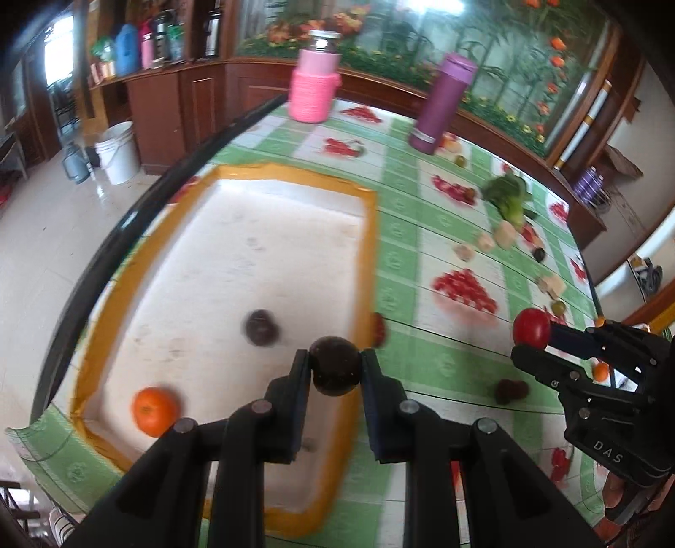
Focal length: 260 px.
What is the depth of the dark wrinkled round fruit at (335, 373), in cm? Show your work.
True span: about 2.7 cm
Endpoints: (334, 336), (336, 395)
Span in the image = sqrt((336 - 334)^2 + (395 - 336)^2) = 59 px
Distance = focal length * true span / span in the image = 260 * 2.7 / 59 = 11.9 cm
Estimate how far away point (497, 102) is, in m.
0.841
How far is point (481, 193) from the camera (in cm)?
40.6
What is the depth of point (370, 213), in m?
0.251
